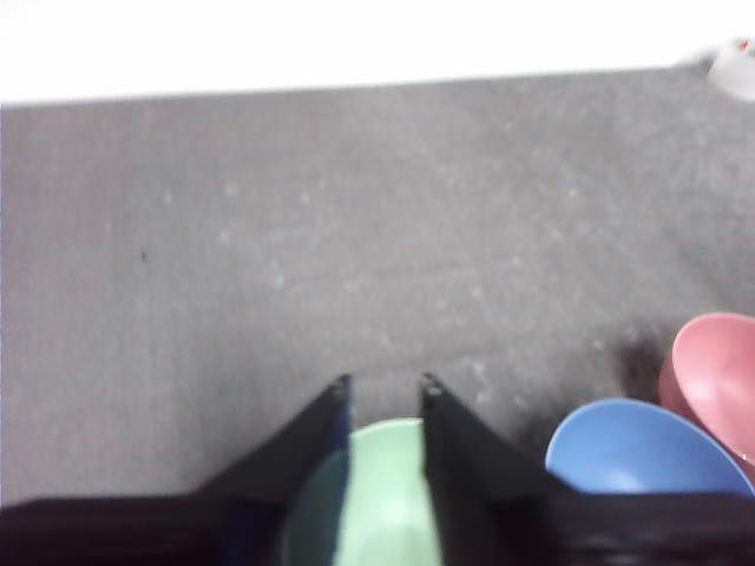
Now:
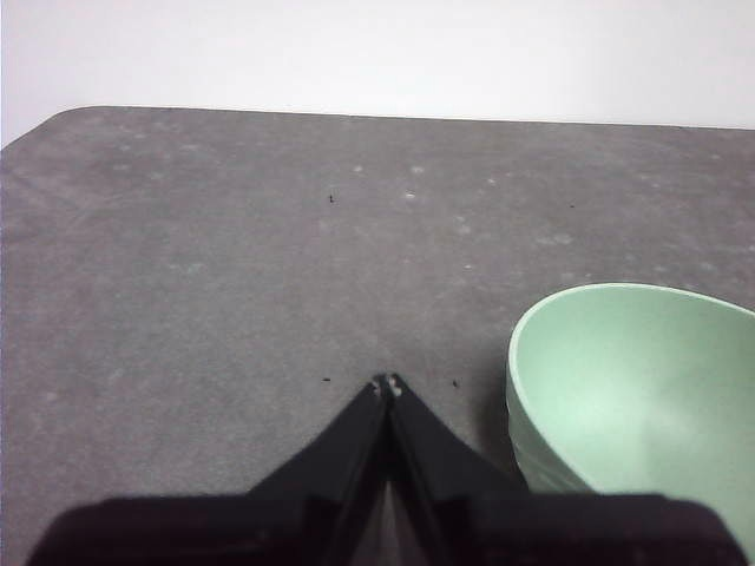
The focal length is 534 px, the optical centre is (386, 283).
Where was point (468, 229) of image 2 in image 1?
[282, 280]
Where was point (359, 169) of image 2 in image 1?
[169, 197]
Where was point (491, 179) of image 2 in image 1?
[304, 194]
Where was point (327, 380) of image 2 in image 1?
hidden
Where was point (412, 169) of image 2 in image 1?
[225, 189]
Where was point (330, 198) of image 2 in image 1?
[143, 254]
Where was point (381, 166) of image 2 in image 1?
[193, 190]
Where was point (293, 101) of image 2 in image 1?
[81, 88]
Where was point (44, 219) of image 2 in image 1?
out of view
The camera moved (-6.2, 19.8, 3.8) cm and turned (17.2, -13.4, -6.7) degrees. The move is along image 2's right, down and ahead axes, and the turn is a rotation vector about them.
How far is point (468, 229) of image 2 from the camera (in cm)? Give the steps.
In image 1: (282, 280)
Lens distortion: small
With the camera's turn undone = (282, 280) rotated by (-17.2, 13.4, 6.7) degrees = (399, 439)
Shift in y = 439 − 229 = 210 px
Pixels from centre = 439 − 283 = 156 px
Depth = (focal length × move down − pixels from centre × move ahead) / shift = (534 × 19.8 − 156 × 3.8) / 210 = (10573.2 − 592.8) / 210 = 9980.4 / 210 = 47.5 cm
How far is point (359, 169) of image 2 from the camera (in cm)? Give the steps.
In image 1: (169, 197)
Lens distortion: small
With the camera's turn undone = (169, 197) rotated by (-17.2, 13.4, 6.7) degrees = (307, 343)
Shift in y = 343 − 169 = 174 px
Pixels from centre = 343 − 283 = 60 px
Depth = (focal length × move down − pixels from centre × move ahead) / shift = (534 × 19.8 − 60 × 3.8) / 174 = (10573.2 − 228) / 174 = 10345.2 / 174 = 59.5 cm
